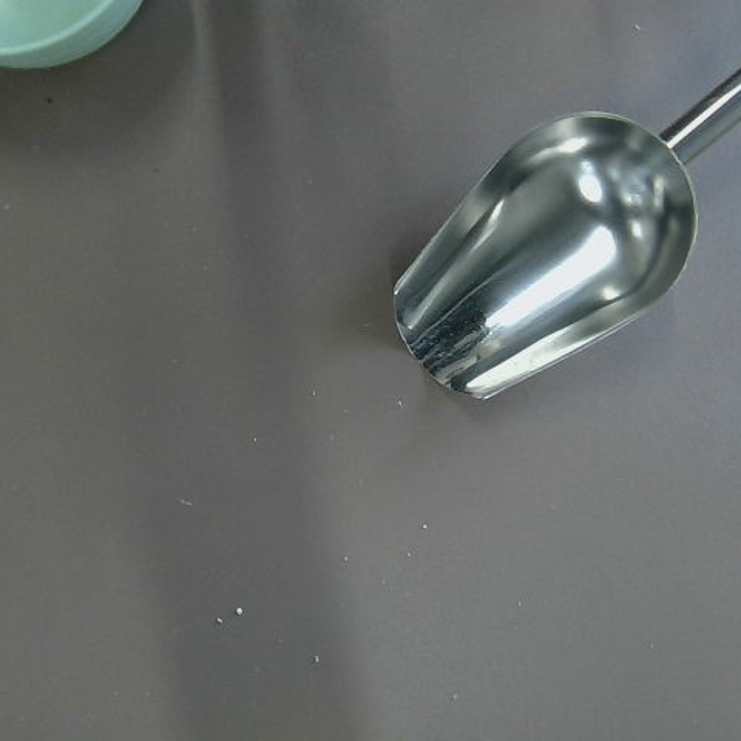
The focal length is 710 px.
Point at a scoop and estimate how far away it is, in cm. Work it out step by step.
Position in the image: (568, 240)
Opposite edges: (566, 118), (692, 243)
Size in the image = sqrt((692 - 566)**2 + (243 - 118)**2) = 177 px
True size ~ 7.9 cm
Distance = focal length * true size / size in the image = 710 * 7.9 / 177 = 31.7 cm
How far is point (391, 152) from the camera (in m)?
0.359
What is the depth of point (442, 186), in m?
0.359
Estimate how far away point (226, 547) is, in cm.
35.8
